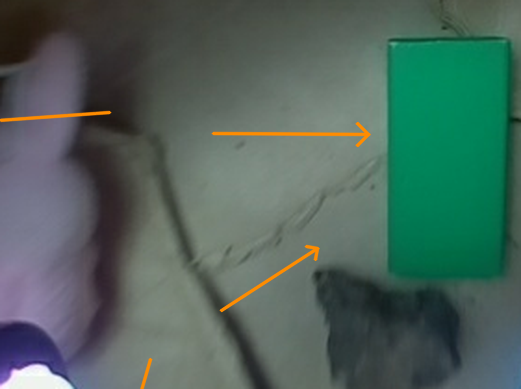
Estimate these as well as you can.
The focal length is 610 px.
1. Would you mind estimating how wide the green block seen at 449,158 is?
0.030 metres
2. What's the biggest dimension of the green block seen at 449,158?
0.061 metres end to end.
